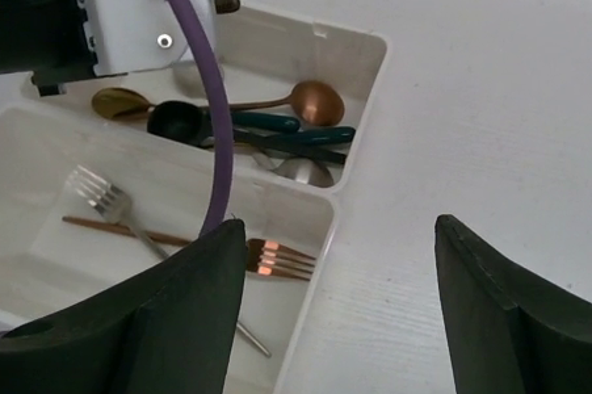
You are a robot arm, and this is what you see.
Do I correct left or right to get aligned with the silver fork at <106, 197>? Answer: left
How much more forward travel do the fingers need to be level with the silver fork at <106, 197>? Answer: 177mm
